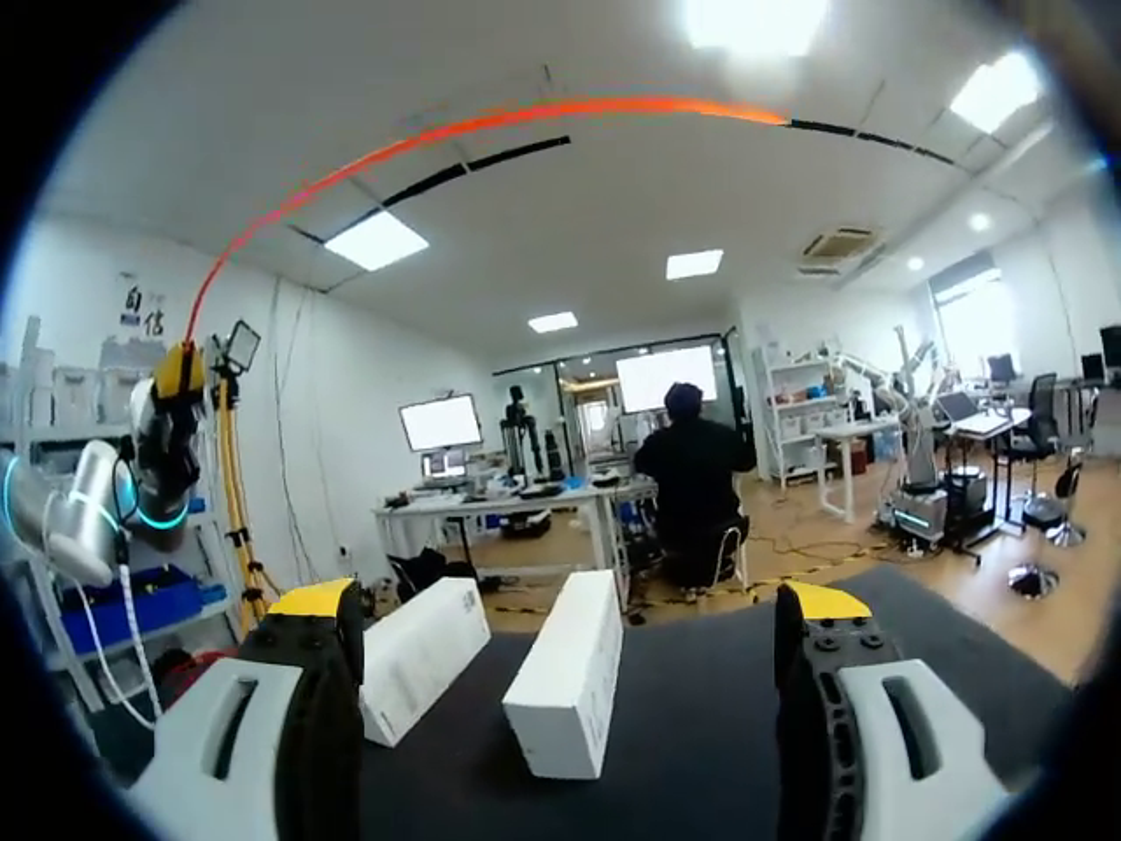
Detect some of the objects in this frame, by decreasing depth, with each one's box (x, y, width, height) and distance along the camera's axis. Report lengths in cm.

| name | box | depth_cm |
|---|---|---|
| computer monitor | [422, 449, 44, 31] | 266.2 |
| computer monitor | [399, 394, 83, 58] | 258.8 |
| computer monitor | [617, 345, 101, 68] | 229.1 |
| white desk | [814, 415, 85, 109] | 221.9 |
| white desk | [373, 480, 284, 119] | 203.9 |
| white rectangular box | [359, 578, 131, 168] | 34.7 |
| white rectangular box | [503, 571, 121, 209] | 22.2 |

